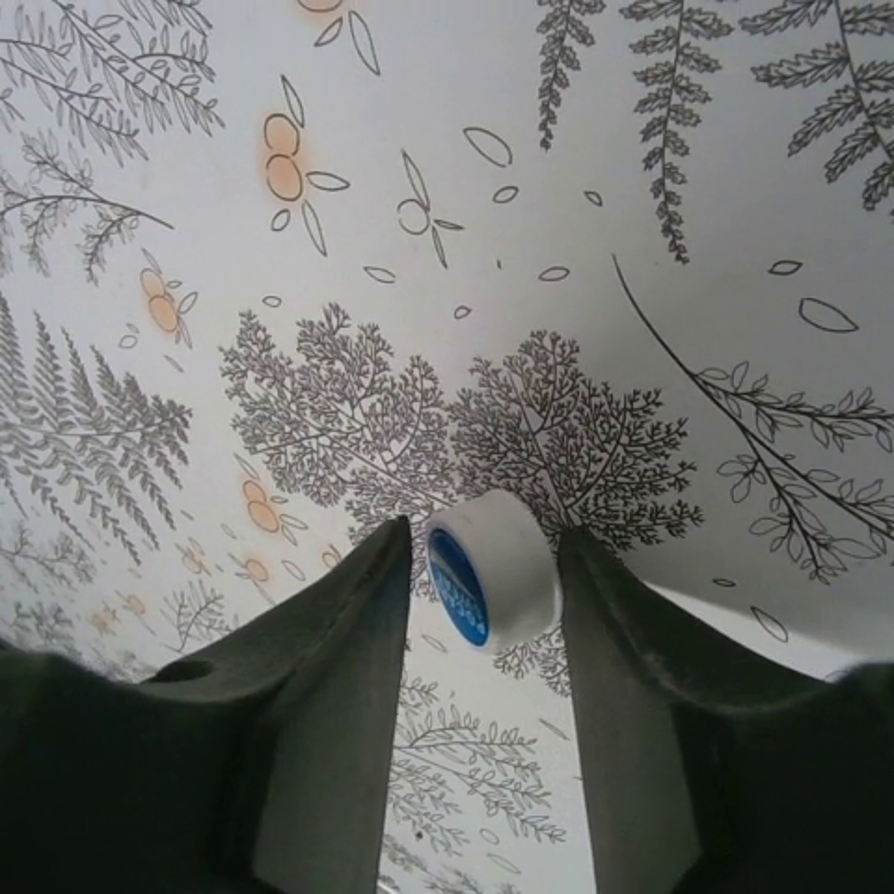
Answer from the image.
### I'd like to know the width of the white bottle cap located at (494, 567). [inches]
1.0 inches.

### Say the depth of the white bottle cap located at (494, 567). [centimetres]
13.8 centimetres.

